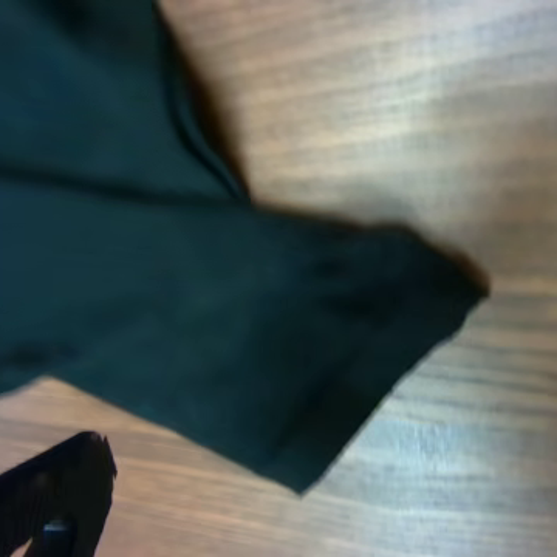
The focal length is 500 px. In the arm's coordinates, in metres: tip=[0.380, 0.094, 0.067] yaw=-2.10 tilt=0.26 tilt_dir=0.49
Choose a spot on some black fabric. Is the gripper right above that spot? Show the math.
Black fabric: at (73, 257)
Going straight down, the gripper lands at: (395, 324)
Error right in the image ≈ -0.121 m
Error up in the image ≈ 0.014 m
Image right, in the arm's axes = (cos(yaw), sin(yaw)) = (cos(-2.10), sin(-2.10)) = (-0.505, -0.863)
Image up, in the arm's axes = (-sin(yaw), cos(yaw)) = (0.863, -0.505)
Move = error right * image right + error up * image up = -0.121 * (-0.505, -0.863) + 0.014 * (0.863, -0.505) = (0.073, 0.097) m
Target = tip + move = (0.380, 0.094) + (0.073, 0.097) = (0.453, 0.191) m
Distance to move = sqrt(0.073^2 + 0.097^2) = 0.121 m
Lined up (within 0.02 m)? 0.121 >= 0.02, so no
